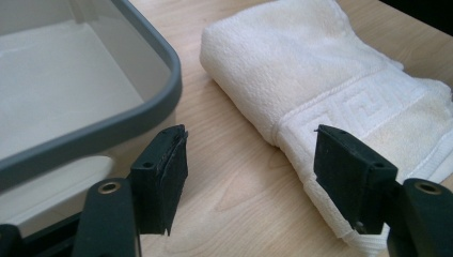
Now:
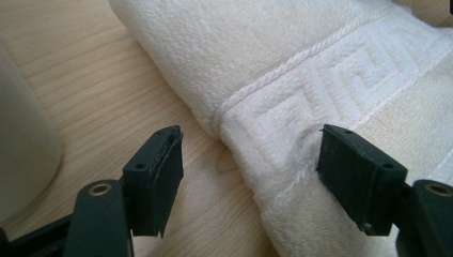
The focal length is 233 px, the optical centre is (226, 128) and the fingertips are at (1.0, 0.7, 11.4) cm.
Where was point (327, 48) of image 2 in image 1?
[341, 90]
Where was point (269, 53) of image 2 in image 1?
[306, 92]
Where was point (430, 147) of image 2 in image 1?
[408, 154]
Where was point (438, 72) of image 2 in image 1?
[416, 108]
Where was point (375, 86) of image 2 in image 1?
[373, 114]
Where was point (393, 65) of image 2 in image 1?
[385, 102]
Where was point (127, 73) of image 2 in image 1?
[207, 102]
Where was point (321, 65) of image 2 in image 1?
[337, 100]
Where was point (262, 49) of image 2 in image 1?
[302, 90]
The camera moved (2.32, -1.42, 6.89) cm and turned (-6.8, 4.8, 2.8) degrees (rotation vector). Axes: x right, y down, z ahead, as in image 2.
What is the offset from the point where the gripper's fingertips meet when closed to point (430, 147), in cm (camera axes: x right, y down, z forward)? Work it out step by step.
Match in image 1: (408, 154)
Lens distortion: small
With the camera's turn undone = (408, 154) rotated by (6.8, -4.8, -2.8) degrees = (378, 118)
Parallax in x = 378 - 430 = -52 px
Pixels from centre = 378 - 226 = 152 px
Depth = (focal length * move right - pixels from centre * move ahead) / parallax = (233 * 2.32 - 152 * 6.89) / (-52) = (540.56 - 1047.28) / (-52) = -506.72 / (-52) = 9.7 cm
Right of the camera = (x - centre x) * depth / focal length = (430 - 226) * 9.7 / 233 = 8.5 cm
Down from the camera = (y - centre y) * depth / focal length = (147 - 128) * 9.7 / 233 = 0.8 cm
From the fingertips = (right, down, depth) - fingertips = (8.5, 0.8, 9.7) - (1.0, 0.7, 11.4) = (7.5, 0.1, -1.7) cm
Between the fingers? no
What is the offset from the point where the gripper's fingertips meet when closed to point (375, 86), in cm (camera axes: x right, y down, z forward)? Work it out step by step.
Match in image 1: (373, 114)
Lens distortion: small
With the camera's turn undone = (373, 114) rotated by (6.8, -4.8, -2.8) degrees = (348, 81)
Parallax in x = 348 - 375 = -27 px
Pixels from centre = 348 - 226 = 122 px
Depth = (focal length * move right - pixels from centre * move ahead) / parallax = (233 * 2.32 - 122 * 6.89) / (-27) = (540.56 - 840.58) / (-27) = -300.02 / (-27) = 11.1 cm
Right of the camera = (x - centre x) * depth / focal length = (375 - 226) * 11.1 / 233 = 7.1 cm
Down from the camera = (y - centre y) * depth / focal length = (86 - 128) * 11.1 / 233 = -2.0 cm
From the fingertips = (right, down, depth) - fingertips = (7.1, -2.0, 11.1) - (1.0, 0.7, 11.4) = (6.1, -2.7, -0.3) cm
Between the fingers? no
